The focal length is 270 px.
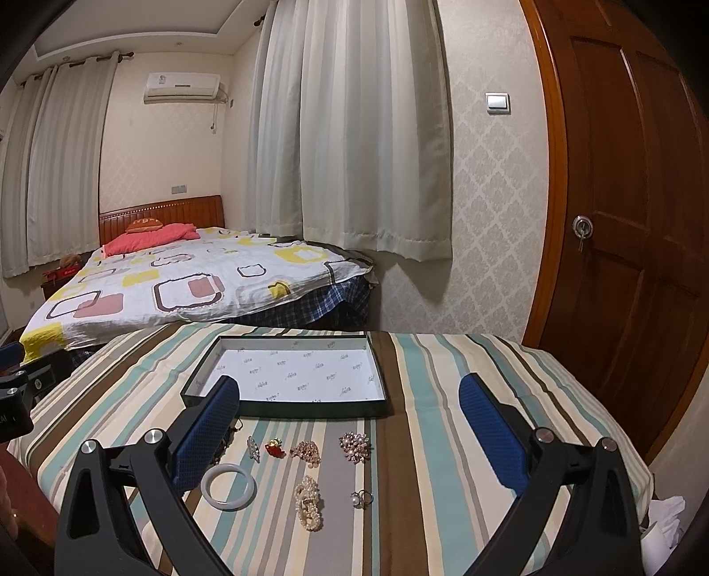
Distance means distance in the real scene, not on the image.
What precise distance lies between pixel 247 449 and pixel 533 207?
95.6 centimetres

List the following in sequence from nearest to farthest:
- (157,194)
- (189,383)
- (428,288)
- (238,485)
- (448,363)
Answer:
1. (238,485)
2. (189,383)
3. (448,363)
4. (428,288)
5. (157,194)

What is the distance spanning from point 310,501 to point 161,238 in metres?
2.313

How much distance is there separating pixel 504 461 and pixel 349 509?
257 millimetres

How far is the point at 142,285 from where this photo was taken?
0.821 metres

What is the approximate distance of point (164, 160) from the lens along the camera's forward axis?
2016 millimetres

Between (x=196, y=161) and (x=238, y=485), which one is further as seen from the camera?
(x=196, y=161)

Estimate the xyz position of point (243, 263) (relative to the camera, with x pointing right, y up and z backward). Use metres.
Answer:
(-0.441, 0.170, -1.099)

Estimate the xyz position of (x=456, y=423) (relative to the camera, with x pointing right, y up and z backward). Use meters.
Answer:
(0.172, -0.188, -0.371)

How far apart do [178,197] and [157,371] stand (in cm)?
259.3

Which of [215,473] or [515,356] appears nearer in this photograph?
[215,473]

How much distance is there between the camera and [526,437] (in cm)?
6.5

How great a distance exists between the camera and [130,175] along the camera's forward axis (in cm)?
181.1

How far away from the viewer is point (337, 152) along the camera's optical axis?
1053 mm

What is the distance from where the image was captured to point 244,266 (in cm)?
106.5

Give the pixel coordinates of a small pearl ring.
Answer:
(361, 498)

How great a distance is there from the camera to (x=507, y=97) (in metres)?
0.591

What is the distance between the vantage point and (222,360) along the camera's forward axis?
20.55 inches
